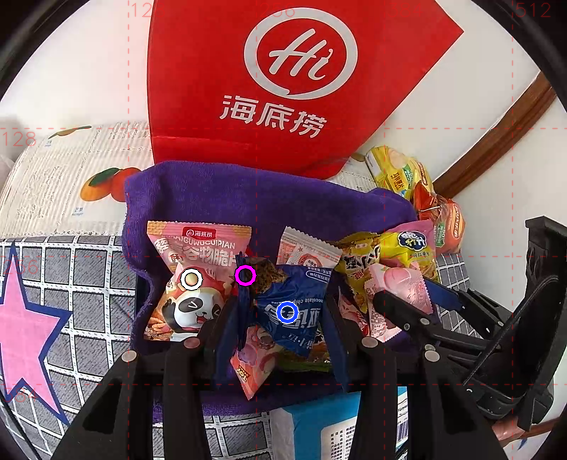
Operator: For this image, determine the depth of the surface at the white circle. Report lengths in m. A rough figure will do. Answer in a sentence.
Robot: The camera is separated from the surface at the white circle by 0.12 m.
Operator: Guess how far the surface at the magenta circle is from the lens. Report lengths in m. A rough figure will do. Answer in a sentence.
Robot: From where the picture was taken, the surface at the magenta circle is about 0.12 m away.
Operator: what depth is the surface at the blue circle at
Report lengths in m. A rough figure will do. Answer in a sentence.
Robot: Measured from the camera, the surface at the blue circle is 0.11 m away.
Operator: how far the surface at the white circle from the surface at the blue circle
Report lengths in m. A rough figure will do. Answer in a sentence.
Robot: Taking depth into account, the surface at the white circle and the surface at the blue circle are 0.06 m apart.
